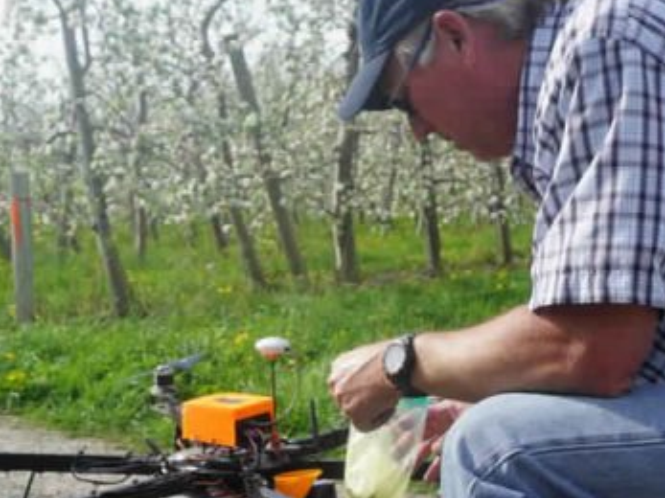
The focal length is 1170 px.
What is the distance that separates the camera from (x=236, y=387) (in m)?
6.60

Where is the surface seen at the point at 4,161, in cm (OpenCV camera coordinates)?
(-667, -177, 2402)

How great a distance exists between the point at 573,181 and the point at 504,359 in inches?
11.4

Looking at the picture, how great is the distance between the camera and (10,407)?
274 inches

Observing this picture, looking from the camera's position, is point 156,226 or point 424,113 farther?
point 156,226

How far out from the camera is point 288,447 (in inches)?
109

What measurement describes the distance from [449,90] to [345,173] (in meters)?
11.9

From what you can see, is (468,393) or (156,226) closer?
(468,393)

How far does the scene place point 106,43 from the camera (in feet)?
42.1

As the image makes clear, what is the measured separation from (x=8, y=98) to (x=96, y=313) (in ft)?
56.1

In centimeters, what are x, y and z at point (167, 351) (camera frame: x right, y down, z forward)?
(-112, 70, 796)

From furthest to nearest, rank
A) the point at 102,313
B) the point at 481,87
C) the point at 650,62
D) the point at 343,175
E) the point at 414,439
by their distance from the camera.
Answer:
the point at 343,175 > the point at 102,313 > the point at 414,439 > the point at 481,87 > the point at 650,62

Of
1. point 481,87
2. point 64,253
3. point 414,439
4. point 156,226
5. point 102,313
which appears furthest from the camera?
point 156,226

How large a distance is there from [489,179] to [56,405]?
27.6ft

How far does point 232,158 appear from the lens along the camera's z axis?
13.8 m

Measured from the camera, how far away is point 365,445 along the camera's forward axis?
252 cm

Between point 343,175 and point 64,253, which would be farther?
point 64,253

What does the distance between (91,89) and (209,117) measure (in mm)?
1362

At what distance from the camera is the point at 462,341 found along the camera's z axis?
6.09 ft

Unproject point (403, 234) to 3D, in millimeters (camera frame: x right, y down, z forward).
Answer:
(1286, -257, 21058)

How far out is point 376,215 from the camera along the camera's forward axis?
15344 mm

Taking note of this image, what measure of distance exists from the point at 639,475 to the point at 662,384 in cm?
19

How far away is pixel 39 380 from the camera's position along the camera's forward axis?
286 inches
